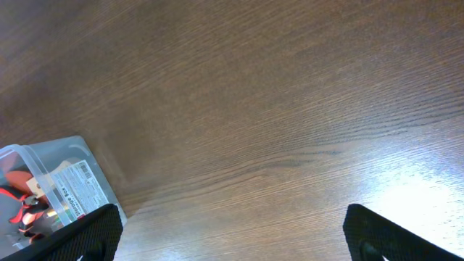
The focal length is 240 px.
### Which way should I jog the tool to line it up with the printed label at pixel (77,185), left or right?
Left.

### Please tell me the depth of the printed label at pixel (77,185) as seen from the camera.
32.1 cm.

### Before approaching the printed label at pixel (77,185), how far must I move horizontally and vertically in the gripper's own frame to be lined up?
Left 21.0 cm, down 13.3 cm.

